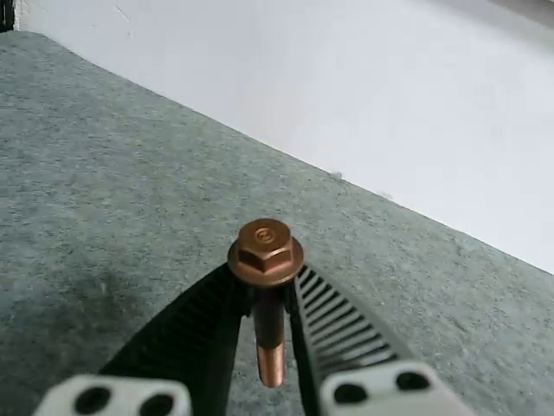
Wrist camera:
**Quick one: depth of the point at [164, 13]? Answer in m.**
0.441 meters

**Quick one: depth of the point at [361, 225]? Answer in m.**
0.398 meters

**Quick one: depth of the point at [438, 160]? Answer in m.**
0.429 meters

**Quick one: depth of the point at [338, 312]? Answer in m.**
0.095 meters

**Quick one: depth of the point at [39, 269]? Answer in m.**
0.238 meters

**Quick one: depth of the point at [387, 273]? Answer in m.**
0.349 meters

